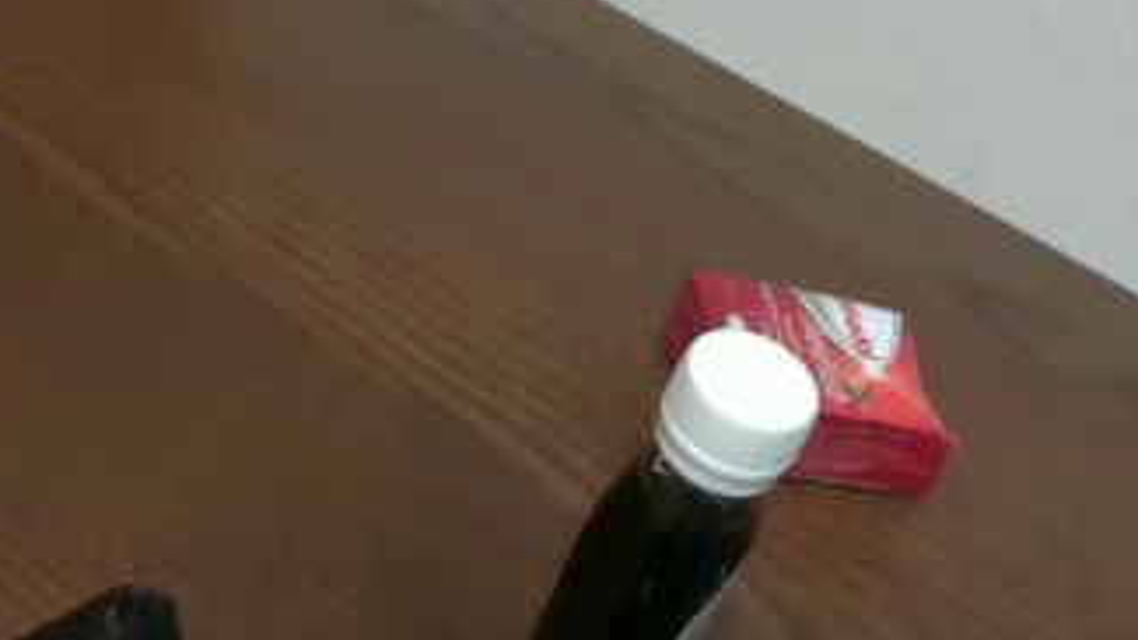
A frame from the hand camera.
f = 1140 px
Which lies at the greater depth: the dark bottle at column 667, row 536 or the red box at column 884, row 442?
(a) the red box
(b) the dark bottle
a
The white cap at column 737, row 417 width?
3 centimetres
How distant is the dark bottle at column 667, row 536 from the red box at column 884, row 442?
(a) 37 centimetres
(b) 24 centimetres
(c) 16 centimetres
c
How far back from the lens is the white cap at column 737, row 417?
(a) 22 centimetres
(b) 13 centimetres
a
